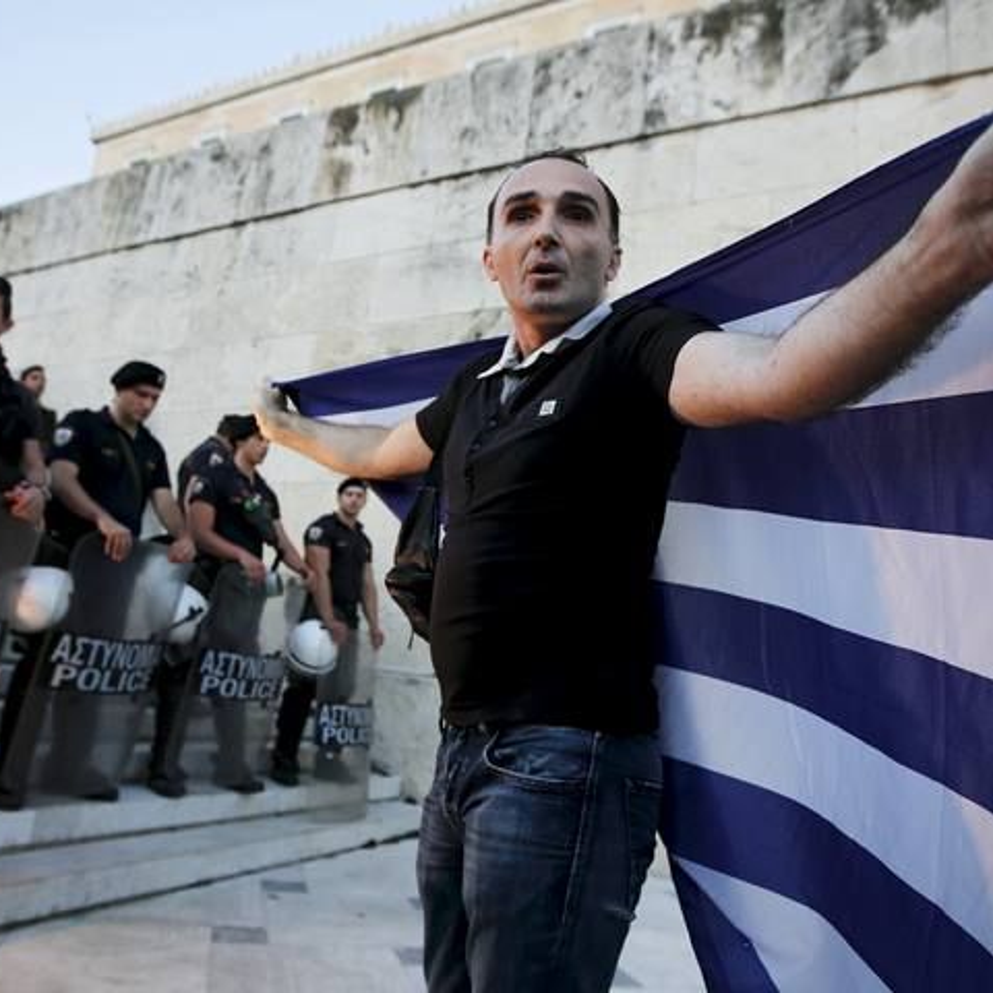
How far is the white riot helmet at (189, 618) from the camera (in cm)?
386.9
